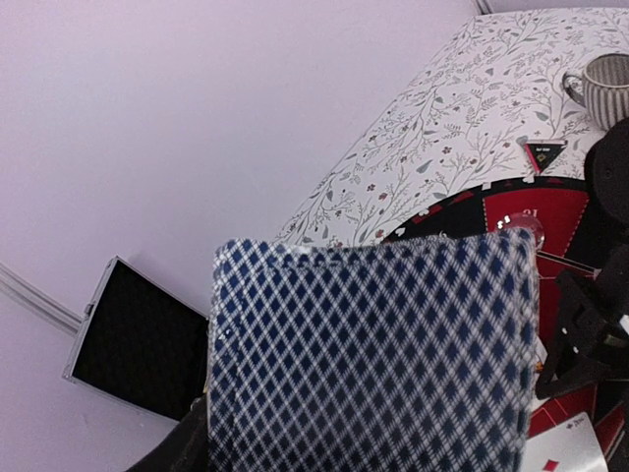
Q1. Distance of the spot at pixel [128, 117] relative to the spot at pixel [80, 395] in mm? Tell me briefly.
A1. Straight line: 460 millimeters.

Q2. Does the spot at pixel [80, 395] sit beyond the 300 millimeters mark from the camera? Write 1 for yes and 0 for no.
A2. 1

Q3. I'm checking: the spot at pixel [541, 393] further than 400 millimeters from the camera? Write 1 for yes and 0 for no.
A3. 0

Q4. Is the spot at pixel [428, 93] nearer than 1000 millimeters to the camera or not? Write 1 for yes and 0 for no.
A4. 1

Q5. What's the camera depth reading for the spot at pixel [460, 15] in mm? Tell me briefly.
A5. 690 millimeters from the camera.

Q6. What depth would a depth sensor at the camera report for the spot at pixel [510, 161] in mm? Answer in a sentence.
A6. I'd estimate 386 millimeters.

